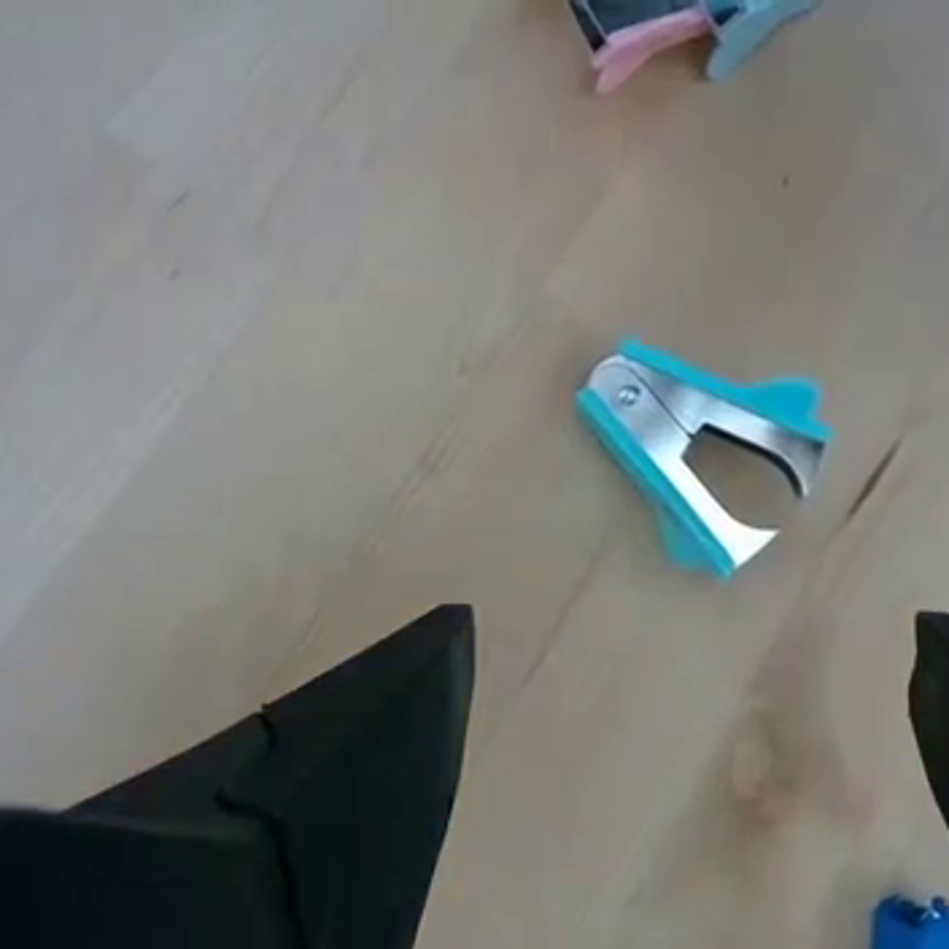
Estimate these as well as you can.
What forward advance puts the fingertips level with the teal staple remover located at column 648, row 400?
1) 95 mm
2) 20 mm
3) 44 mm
1
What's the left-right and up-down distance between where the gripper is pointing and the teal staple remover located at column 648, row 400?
1 mm to the left and 8 mm up
